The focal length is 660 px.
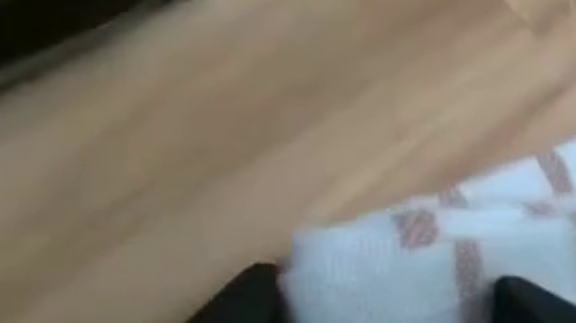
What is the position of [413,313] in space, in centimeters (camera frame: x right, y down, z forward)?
(1.9, 2.4, 10.0)

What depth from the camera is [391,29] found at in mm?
136

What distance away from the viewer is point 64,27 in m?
0.097

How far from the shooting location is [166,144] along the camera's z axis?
0.104m

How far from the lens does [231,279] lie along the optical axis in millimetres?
100

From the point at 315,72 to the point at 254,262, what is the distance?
0.129 ft

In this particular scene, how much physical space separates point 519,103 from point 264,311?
0.270ft

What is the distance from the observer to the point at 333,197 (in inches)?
4.43

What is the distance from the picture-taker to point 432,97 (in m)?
0.132

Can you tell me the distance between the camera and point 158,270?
9.6 cm

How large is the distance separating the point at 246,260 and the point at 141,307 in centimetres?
1.7

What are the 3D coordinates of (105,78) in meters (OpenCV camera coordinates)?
(-0.028, -0.013, 0.104)

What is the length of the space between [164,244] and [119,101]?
0.077 feet

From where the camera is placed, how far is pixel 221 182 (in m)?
0.105

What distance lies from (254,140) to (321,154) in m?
0.013

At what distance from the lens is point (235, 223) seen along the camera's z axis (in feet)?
0.339

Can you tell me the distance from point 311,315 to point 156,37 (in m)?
0.052

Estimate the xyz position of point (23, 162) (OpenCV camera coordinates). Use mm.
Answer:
(-37, 0, 96)
